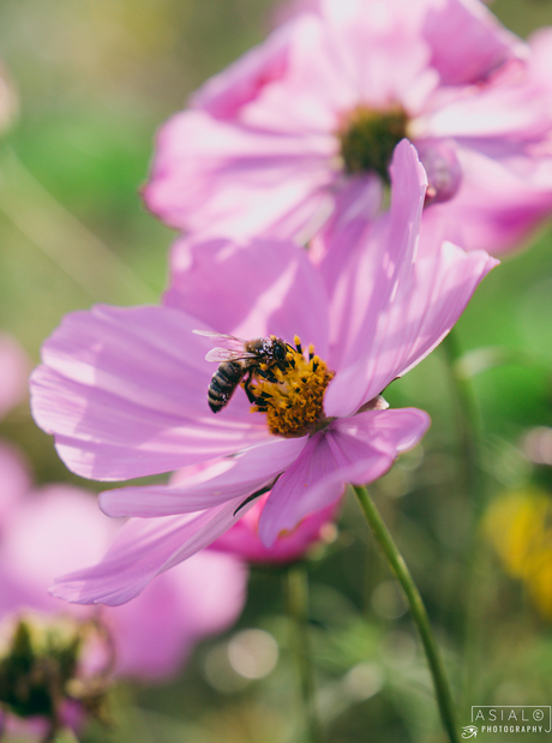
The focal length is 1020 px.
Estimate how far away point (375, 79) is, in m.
0.154
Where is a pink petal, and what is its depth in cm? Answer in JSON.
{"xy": [135, 395], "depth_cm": 13.9}
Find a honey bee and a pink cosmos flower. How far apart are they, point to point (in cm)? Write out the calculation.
Honey bee: pixel (241, 365), depth ≈ 14.7 cm
Pink cosmos flower: pixel (299, 401), depth ≈ 14.1 cm
Difference across the image ≈ 1.0 cm
Depth difference = 14.7 - 14.1 = 0.6 cm
Distance = √(difference across the image² + depth difference²) = √(1.0² + 0.6²) = 1.2 cm
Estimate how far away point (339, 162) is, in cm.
15.9
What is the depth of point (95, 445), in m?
0.131
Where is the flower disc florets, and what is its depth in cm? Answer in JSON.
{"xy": [292, 393], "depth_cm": 14.3}
